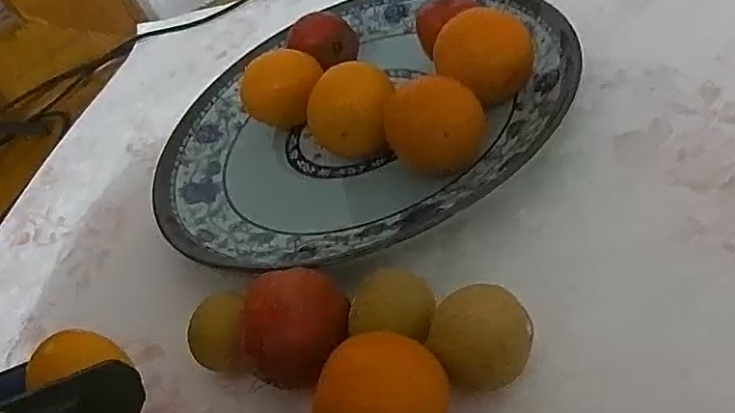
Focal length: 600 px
- If the picture were flipped upside down, would the red apple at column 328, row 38 be above the red fruit at column 295, row 312?
- No
- Suppose the red apple and the orange at column 483, row 46 switched positions. On which side of the orange at column 483, row 46 would the red apple then be, right or left?
- Right
- If the right half of the photo were blacked out, could you still see the orange at column 483, row 46?
- No
- With fake shallow focus locked on the nearest part of the scene, which of the red fruit at column 295, row 312 or the red apple would look softer?
- The red apple
- If the true camera distance of the red fruit at column 295, row 312 were mistakenly recorded as the distance of the red apple, would the recorded value for the red apple be too high or too low?
- Too low
- In image coordinates where y increases downward, which object has the smaller y value: the red apple or the red fruit at column 295, row 312?
- The red apple
